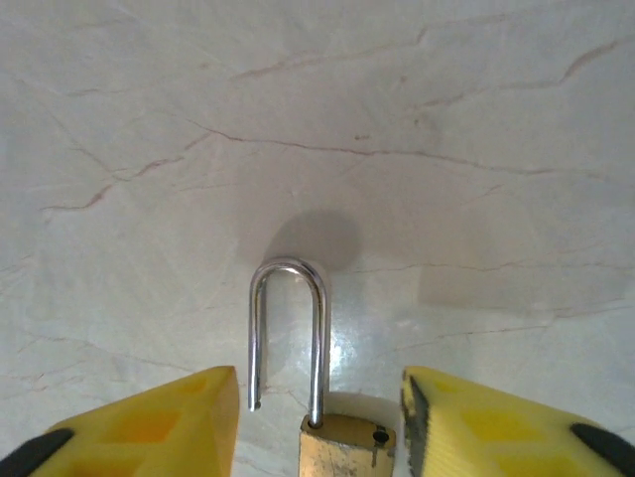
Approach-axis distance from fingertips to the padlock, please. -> 0.010 metres
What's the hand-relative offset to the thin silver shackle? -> left by 0.010 metres, up by 0.015 metres, forward by 0.033 metres
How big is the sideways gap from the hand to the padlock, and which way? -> right by 0.009 metres
